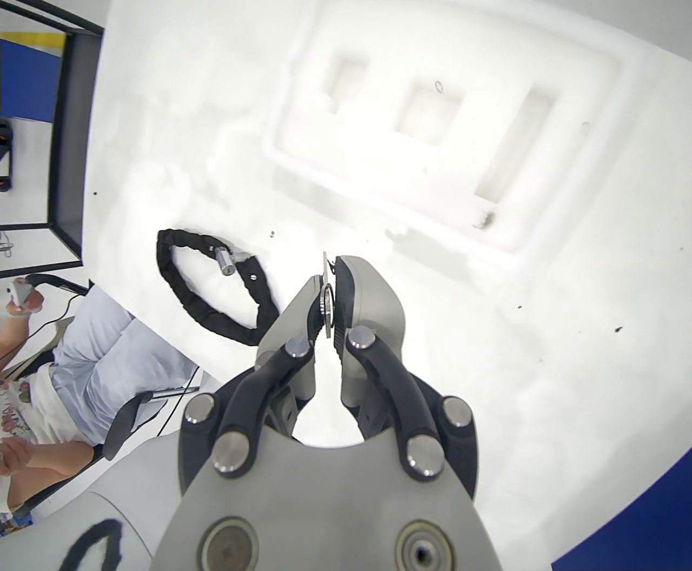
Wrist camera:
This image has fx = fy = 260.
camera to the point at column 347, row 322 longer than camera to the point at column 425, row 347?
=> No.
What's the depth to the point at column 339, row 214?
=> Close to 32.4 cm.
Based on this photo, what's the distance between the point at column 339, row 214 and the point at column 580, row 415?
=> I get 35.7 cm.
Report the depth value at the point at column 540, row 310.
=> Maybe 26.1 cm.
